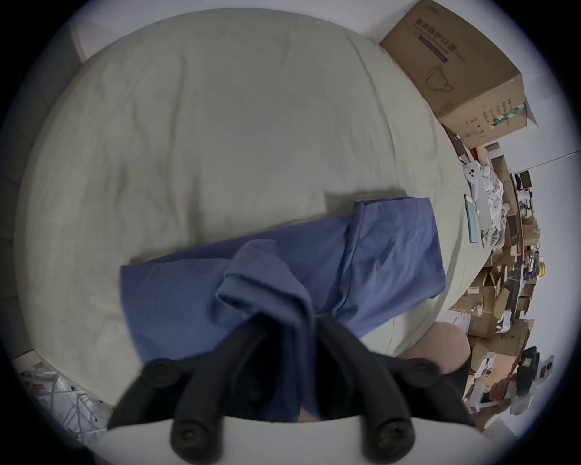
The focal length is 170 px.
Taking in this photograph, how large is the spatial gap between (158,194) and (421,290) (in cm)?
35.2

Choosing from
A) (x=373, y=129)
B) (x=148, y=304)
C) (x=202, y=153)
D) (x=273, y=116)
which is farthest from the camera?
(x=373, y=129)

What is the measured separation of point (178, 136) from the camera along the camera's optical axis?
154 millimetres

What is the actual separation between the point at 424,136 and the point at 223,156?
1.566 ft

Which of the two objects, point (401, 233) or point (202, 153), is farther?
point (401, 233)

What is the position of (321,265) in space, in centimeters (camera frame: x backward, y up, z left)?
(-17.2, -3.3, -3.1)

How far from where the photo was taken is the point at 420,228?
0.667 ft

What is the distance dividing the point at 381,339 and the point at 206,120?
1.274 ft

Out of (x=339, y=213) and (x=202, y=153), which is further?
(x=339, y=213)

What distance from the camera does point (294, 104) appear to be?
203mm

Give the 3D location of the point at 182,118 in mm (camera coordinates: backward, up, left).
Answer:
(-157, 144, 136)

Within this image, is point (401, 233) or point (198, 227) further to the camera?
point (401, 233)

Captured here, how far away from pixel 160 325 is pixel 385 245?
0.262 metres

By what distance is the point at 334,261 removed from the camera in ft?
0.579

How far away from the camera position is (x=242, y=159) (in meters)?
0.174

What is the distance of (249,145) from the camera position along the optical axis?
0.178m

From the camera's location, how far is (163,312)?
0.120 m

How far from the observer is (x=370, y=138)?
23.6 cm

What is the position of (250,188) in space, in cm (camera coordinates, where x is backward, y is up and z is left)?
(-17.3, 4.6, 4.2)

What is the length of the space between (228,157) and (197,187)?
0.156 ft

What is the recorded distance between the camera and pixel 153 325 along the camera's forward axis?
0.375ft

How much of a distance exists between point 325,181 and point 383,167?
118 mm

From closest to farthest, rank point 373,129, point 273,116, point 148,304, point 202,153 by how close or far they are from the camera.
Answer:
point 148,304, point 202,153, point 273,116, point 373,129
